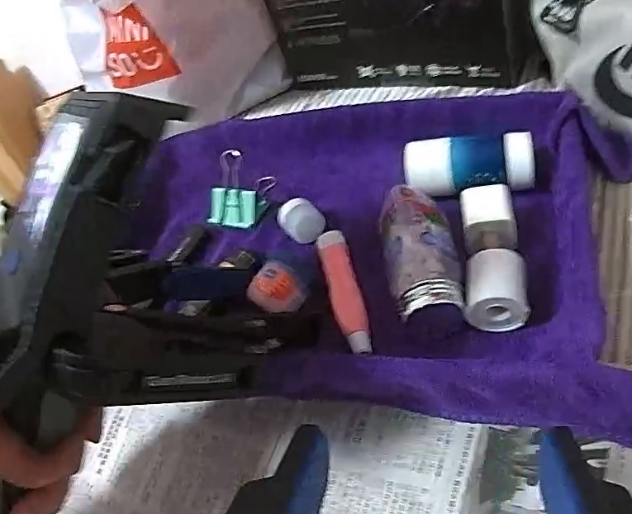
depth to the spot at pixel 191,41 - 410 millimetres
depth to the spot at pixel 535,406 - 188 millimetres
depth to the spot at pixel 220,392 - 194 millimetres
